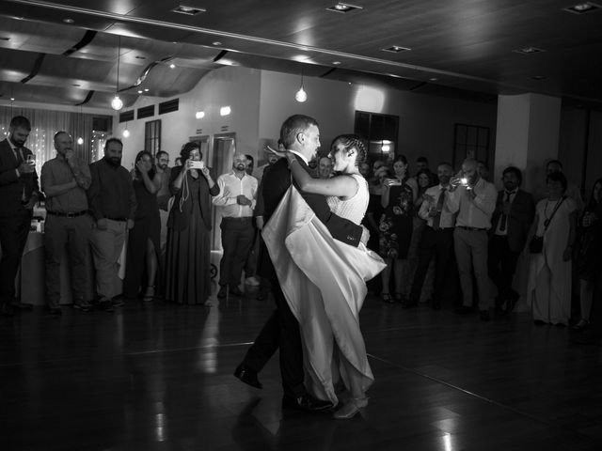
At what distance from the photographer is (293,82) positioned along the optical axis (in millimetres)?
11461

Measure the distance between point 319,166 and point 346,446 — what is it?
494cm

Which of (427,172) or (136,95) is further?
(136,95)

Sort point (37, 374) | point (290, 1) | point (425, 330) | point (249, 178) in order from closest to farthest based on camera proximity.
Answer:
point (37, 374) < point (290, 1) < point (425, 330) < point (249, 178)

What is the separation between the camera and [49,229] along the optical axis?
5898mm

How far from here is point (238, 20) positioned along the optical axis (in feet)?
18.7

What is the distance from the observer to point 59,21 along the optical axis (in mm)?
5848

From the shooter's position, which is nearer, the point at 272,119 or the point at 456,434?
the point at 456,434

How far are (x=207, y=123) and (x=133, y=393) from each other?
32.8ft

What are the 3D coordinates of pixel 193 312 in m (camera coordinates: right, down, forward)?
(-1.02, 0.82, 6.28)

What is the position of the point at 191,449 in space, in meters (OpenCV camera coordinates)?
(-0.49, 1.00, 2.97)

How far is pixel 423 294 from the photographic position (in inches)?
301

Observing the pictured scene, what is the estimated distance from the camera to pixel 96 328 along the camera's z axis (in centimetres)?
539

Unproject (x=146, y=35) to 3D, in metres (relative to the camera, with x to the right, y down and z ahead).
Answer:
(-1.48, -1.82, 6.34)

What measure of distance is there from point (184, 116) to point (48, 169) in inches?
340

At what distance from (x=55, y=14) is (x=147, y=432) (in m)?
3.93

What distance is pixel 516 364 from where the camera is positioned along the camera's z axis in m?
4.88

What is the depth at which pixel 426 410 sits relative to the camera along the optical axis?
146 inches

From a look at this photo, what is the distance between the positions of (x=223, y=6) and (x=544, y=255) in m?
3.93

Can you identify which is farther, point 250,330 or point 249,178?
point 249,178

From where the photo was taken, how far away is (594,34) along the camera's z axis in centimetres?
564

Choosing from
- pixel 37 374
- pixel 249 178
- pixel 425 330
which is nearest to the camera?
pixel 37 374

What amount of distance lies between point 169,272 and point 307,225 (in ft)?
11.9
